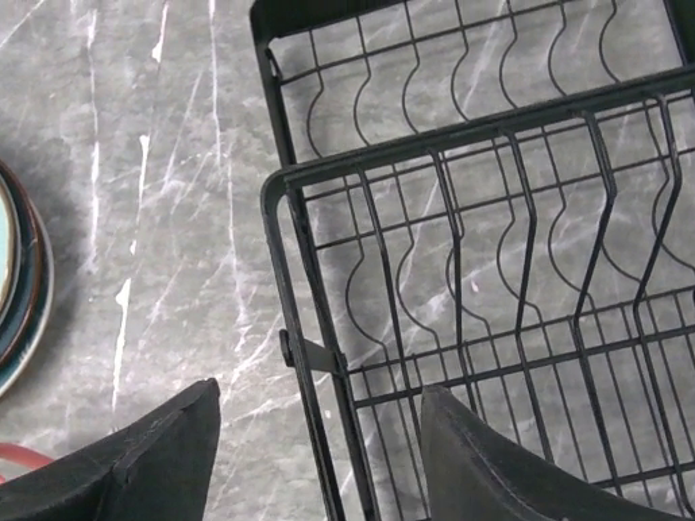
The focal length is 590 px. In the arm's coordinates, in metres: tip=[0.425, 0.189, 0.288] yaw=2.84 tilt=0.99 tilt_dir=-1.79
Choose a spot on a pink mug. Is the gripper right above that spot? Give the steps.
Pink mug: at (12, 452)
Going straight down, the gripper lands at: (382, 389)
Offset right in the image ≈ -0.238 m
Offset up in the image ≈ -0.042 m
Image right, in the arm's axes = (cos(yaw), sin(yaw)) = (cos(2.84), sin(2.84)) = (-0.955, 0.297)
Image up, in the arm's axes = (-sin(yaw), cos(yaw)) = (-0.297, -0.955)
Move = offset right × image right + offset up × image up = -0.238 × (-0.955, 0.297) + (-0.042) × (-0.297, -0.955) = (0.240, -0.031) m
New position = tip + move = (0.425, 0.189) + (0.240, -0.031) = (0.665, 0.158) m
Distance to move = √(0.240² + (-0.031)²) = 0.242 m
Lined up (within 0.02 m)? 0.242 ≥ 0.02, so no
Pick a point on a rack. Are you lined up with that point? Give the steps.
Rack: at (656, 189)
Going straight down, the gripper lands at: (382, 389)
Offset right in the image ≈ 0.189 m
Offset up in the image ≈ 0.137 m
Image right, in the arm's axes = (cos(yaw), sin(yaw)) = (cos(2.84), sin(2.84)) = (-0.955, 0.297)
Image up, in the arm's axes = (-sin(yaw), cos(yaw)) = (-0.297, -0.955)
Move = offset right × image right + offset up × image up = 0.189 × (-0.955, 0.297) + 0.137 × (-0.297, -0.955) = (-0.221, -0.075) m
New position = tip + move = (0.425, 0.189) + (-0.221, -0.075) = (0.204, 0.114) m
Distance to move = √((-0.221)² + (-0.075)²) = 0.233 m
Lined up (within 0.02 m)? 0.233 ≥ 0.02, so no
